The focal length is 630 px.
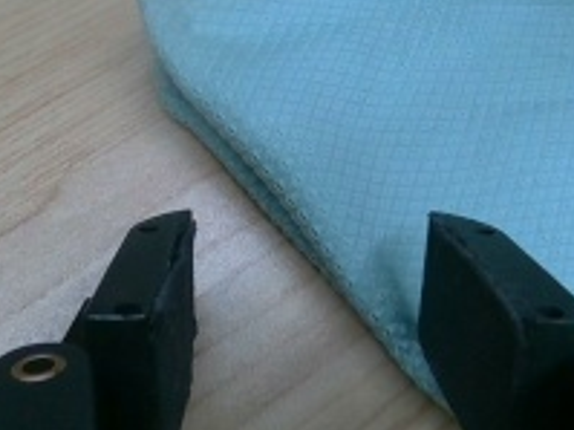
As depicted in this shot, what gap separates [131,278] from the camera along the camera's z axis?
0.247 feet

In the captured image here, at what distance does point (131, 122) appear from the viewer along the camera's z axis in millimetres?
128

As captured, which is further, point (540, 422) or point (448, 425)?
point (448, 425)

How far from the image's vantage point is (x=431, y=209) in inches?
4.10

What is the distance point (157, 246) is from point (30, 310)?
3.9 centimetres

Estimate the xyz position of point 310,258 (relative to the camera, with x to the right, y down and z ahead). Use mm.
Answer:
(4, 8, 110)

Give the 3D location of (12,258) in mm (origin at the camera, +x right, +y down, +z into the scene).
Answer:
(-50, 8, 112)

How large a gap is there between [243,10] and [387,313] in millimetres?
65

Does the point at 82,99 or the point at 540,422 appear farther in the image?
the point at 82,99

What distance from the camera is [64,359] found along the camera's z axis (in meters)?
0.065

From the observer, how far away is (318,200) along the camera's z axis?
0.327 feet

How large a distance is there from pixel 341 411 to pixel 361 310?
0.017 meters

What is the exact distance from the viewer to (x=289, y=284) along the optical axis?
0.375 ft

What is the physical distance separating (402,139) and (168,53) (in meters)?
0.043

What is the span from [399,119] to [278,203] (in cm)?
2.7

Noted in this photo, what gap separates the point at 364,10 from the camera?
0.428 feet

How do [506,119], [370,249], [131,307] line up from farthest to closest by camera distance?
[506,119] > [370,249] > [131,307]

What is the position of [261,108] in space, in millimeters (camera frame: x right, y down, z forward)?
(-5, -18, 106)

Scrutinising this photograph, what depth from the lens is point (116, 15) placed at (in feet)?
0.465

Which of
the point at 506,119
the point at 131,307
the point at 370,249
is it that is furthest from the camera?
the point at 506,119

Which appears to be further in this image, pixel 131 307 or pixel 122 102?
pixel 122 102

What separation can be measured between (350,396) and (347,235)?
2.8 centimetres

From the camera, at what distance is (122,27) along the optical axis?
140mm
